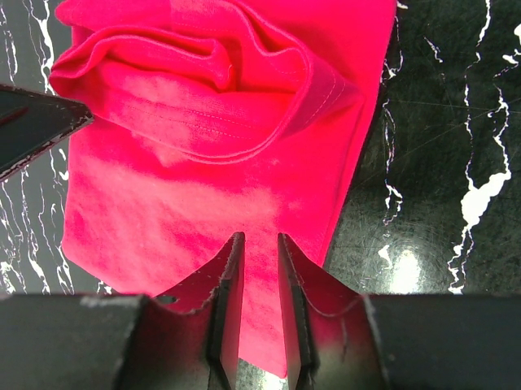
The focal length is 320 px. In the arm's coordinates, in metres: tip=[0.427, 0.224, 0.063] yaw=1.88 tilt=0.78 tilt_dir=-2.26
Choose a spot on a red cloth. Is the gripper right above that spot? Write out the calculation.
Red cloth: pixel (232, 106)
Going straight down, the gripper lands at: (291, 218)
Error right in the image ≈ -0.023 m
Error up in the image ≈ 0.062 m
Image right, in the arm's axes = (cos(yaw), sin(yaw)) = (cos(1.88), sin(1.88)) = (-0.304, 0.953)
Image up, in the arm's axes = (-sin(yaw), cos(yaw)) = (-0.953, -0.304)
Move = error right * image right + error up * image up = -0.023 * (-0.304, 0.953) + 0.062 * (-0.953, -0.304) = (-0.052, -0.041) m
Target = tip + move = (0.427, 0.224) + (-0.052, -0.041) = (0.375, 0.183) m
Distance to move = sqrt((-0.052)^2 + (-0.041)^2) = 0.066 m
Lined up (within 0.02 m)? 0.066 >= 0.02, so no
